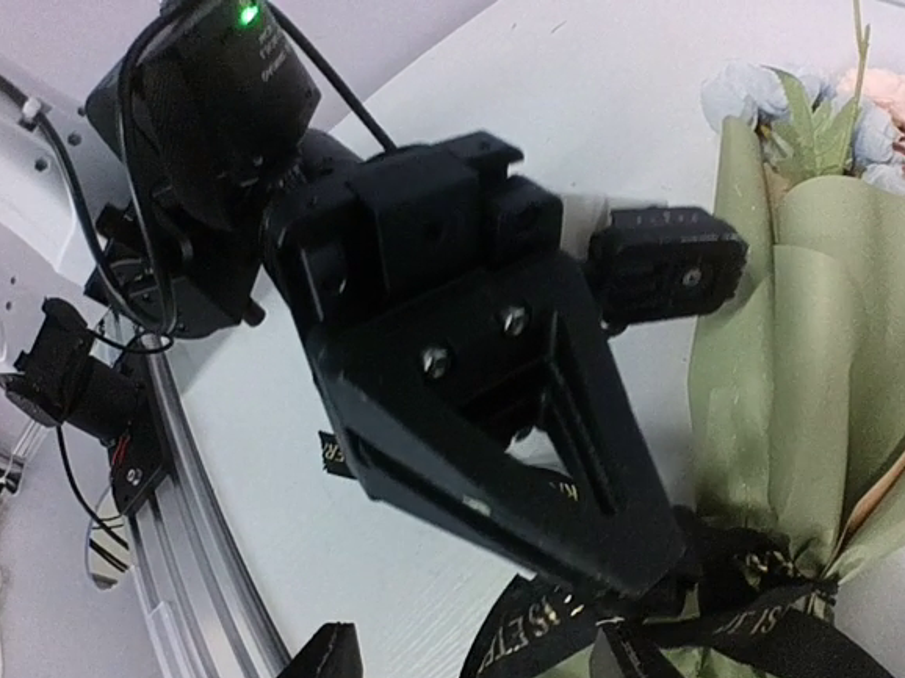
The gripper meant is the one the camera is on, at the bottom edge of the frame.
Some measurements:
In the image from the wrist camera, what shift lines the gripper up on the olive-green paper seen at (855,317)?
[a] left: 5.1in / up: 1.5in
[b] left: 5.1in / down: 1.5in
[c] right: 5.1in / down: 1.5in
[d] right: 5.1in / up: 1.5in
[d]
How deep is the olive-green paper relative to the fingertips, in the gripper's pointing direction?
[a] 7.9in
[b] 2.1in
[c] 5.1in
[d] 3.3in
[d]
